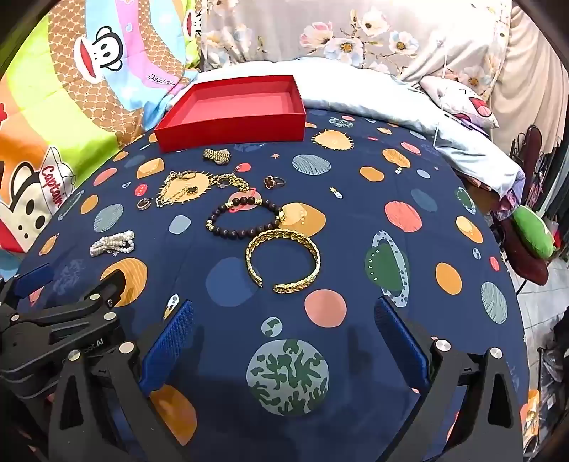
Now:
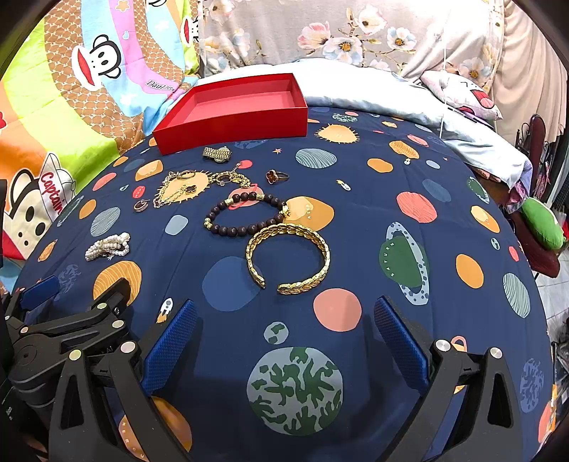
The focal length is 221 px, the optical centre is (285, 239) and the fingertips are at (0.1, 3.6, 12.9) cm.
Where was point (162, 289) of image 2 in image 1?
[168, 286]
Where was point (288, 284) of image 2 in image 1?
[283, 284]
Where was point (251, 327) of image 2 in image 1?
[250, 321]
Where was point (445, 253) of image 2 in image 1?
[426, 261]
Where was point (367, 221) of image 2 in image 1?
[355, 228]
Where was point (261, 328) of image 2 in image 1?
[258, 322]
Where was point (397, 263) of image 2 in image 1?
[380, 269]
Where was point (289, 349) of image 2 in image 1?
[283, 341]
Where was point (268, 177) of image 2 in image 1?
[266, 182]
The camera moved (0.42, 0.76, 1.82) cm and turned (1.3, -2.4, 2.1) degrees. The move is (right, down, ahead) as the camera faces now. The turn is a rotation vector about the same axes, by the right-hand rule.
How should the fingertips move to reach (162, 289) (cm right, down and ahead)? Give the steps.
Match in image 1: (168, 286)
Lens distortion: noticeable, but triangulation still works here
With the camera's turn undone = (168, 286) rotated by (-1.3, 2.4, -2.1) degrees = (181, 294)
Disparity in x = 181 - 162 = 19 px
Pixels from centre = 181 - 285 = -104 px
Depth = (focal length × move right - pixels from centre × move ahead) / disparity = (221 × 0.42 - (-104) × 1.82) / 19 = (92.82 - (-189.28)) / 19 = 282.1 / 19 = 14.8 cm
Right of the camera ≈ -9.5 cm
Down from the camera ≈ 3.9 cm
Offset = (right, down, depth) - fingertips = (-9.5, 3.9, 14.8) - (0.1, 3.6, 12.9) = (-9.6, 0.3, 1.9) cm
Is that point where the fingertips would close? no
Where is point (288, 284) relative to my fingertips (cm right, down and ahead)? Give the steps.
Match in image 1: (283, 284)
Lens distortion: small
With the camera's turn undone = (283, 284) rotated by (-1.3, 2.4, -2.1) degrees = (294, 289)
Disparity in x = 294 - 288 = 6 px, too small to triangulate
Depth by eye ≈ 13.3 cm
Right of the camera = (x - centre x) × depth / focal length = (288 - 285) × 13.3 / 221 = 0.2 cm
Down from the camera = (y - centre y) × depth / focal length = (284 - 239) × 13.3 / 221 = 2.7 cm
Offset = (right, down, depth) - fingertips = (0.2, 2.7, 13.3) - (0.1, 3.6, 12.9) = (0.1, -0.9, 0.4) cm
Is that point where the fingertips would close? maybe
